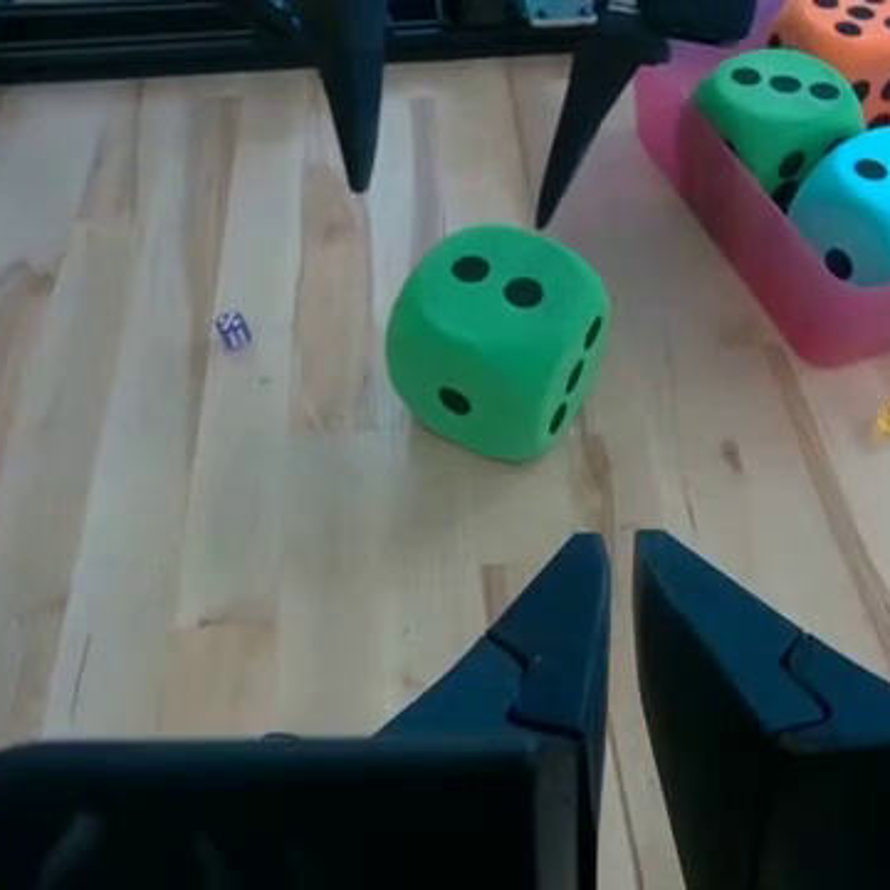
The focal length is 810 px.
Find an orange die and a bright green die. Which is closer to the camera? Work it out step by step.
Orange die: at (871, 38), depth ~ 46.2 cm
Bright green die: at (498, 330), depth ~ 33.6 cm
Compare the depths: 33.6 < 46.2
Answer: bright green die
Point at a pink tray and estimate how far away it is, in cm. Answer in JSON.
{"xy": [844, 322], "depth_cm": 39.8}
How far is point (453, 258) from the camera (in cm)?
35.8
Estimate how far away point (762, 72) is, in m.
0.45
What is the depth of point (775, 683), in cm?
6.5
